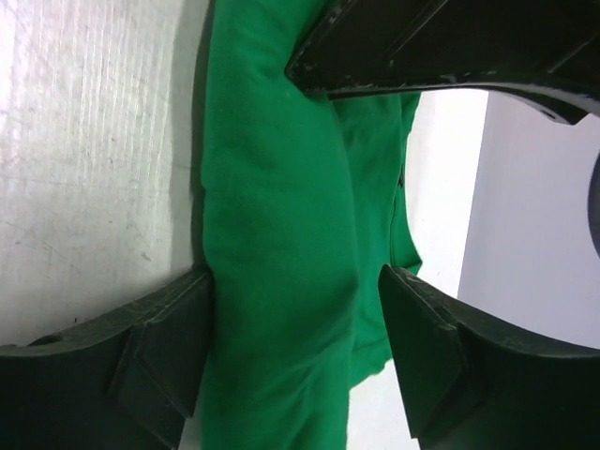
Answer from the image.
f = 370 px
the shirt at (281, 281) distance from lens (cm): 13.4
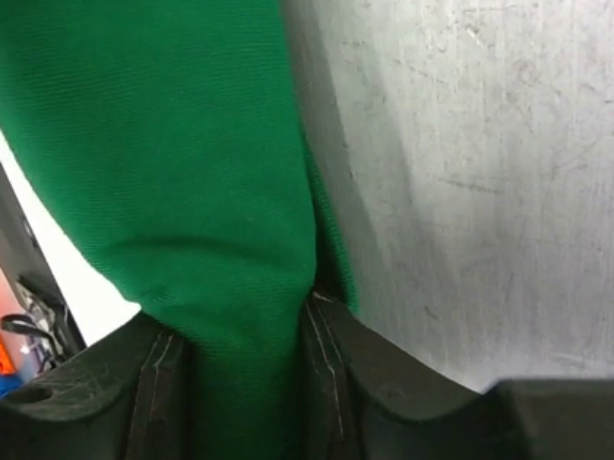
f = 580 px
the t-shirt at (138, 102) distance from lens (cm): 9.7
